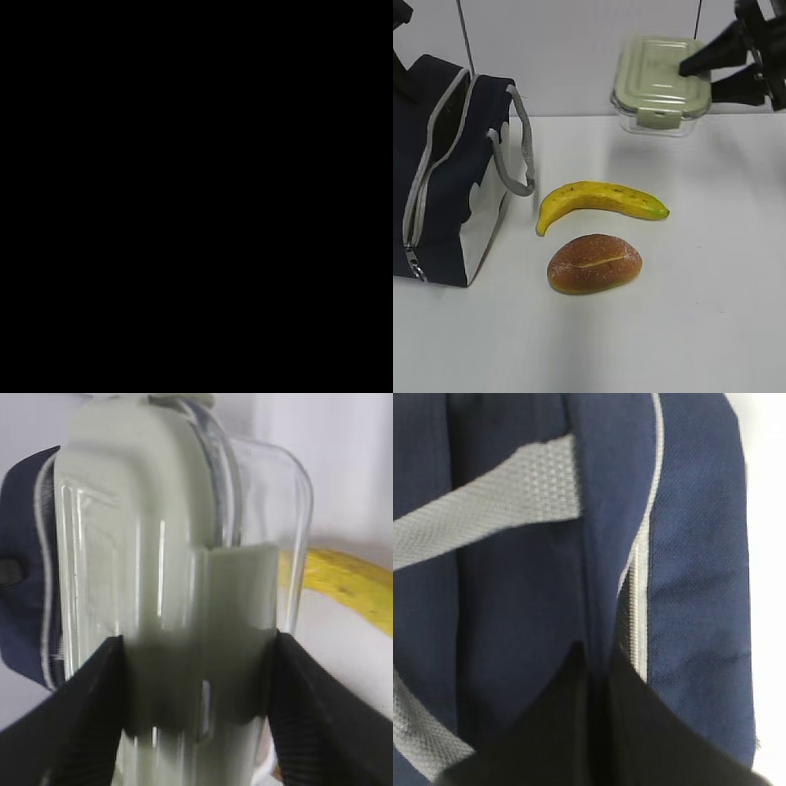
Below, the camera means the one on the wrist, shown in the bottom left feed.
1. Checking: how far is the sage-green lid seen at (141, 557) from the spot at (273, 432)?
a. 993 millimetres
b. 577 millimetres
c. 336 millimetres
c
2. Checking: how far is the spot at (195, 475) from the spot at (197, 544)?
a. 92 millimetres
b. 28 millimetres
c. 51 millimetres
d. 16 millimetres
d
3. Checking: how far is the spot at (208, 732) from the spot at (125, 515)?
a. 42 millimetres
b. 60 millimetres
b
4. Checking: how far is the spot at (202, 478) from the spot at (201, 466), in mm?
3 millimetres.
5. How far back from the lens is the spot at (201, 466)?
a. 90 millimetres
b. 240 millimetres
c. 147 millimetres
a
